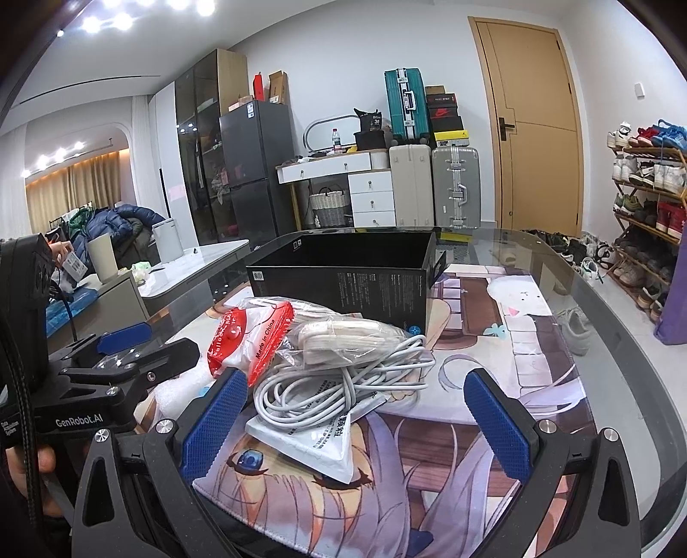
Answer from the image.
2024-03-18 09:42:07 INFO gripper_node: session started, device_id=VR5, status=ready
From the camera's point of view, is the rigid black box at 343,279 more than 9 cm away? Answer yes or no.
Yes
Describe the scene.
A glass table with an anime-style mat holds an open black box, a coiled pale cable and some plastic packets, with gripper jaws in the foreground. Behind it are a dark fridge, a white desk with drawers, stacked suitcases and a closed wooden door. A rack full of shoes stands on the right, with more shoes on the floor.
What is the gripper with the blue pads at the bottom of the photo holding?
Nothing; its jaws are open.
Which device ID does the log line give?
VR5
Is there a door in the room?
Yes, there is.
